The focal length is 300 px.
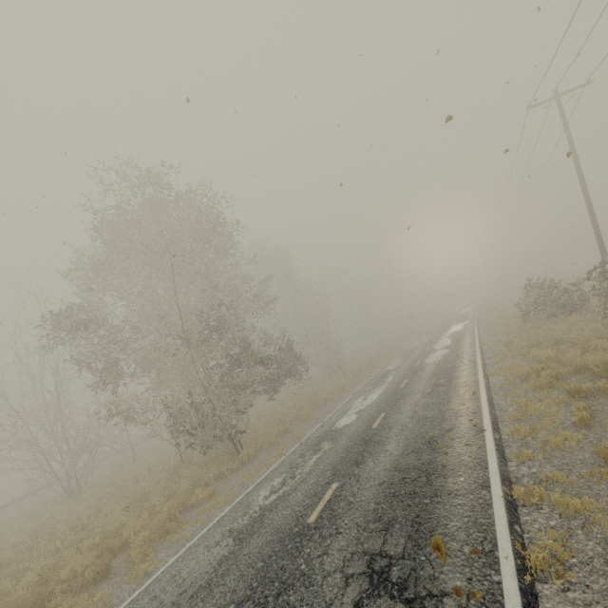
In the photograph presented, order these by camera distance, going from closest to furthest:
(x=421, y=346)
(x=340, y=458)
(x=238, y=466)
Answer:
(x=340, y=458), (x=238, y=466), (x=421, y=346)

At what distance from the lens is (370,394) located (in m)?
16.4

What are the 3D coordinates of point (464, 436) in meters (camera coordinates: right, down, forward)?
(4.15, 3.43, 7.88)

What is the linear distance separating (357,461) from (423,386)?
671 centimetres

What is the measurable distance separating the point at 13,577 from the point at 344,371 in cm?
2520

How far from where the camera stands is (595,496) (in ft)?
15.6

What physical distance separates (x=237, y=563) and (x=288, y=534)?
1.10 m

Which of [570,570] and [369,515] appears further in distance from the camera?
[369,515]

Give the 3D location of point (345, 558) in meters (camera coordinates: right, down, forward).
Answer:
(0.69, 4.24, 5.07)

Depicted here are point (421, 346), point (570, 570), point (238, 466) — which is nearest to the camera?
point (570, 570)

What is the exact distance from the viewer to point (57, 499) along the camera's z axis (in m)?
19.6

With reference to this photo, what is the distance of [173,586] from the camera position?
6.16 m

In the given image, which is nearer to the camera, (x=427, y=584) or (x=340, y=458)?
(x=427, y=584)

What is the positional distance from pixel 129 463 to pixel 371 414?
22637 mm

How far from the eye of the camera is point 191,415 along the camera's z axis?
46.8ft

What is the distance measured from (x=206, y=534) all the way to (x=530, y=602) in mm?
7248

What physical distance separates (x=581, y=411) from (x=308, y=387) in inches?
964

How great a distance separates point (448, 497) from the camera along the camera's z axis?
571cm

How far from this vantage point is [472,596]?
373 cm

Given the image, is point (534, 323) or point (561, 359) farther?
point (534, 323)

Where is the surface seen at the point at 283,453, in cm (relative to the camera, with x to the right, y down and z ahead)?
(-84, 613, 1246)

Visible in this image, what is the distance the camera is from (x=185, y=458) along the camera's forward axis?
685 inches
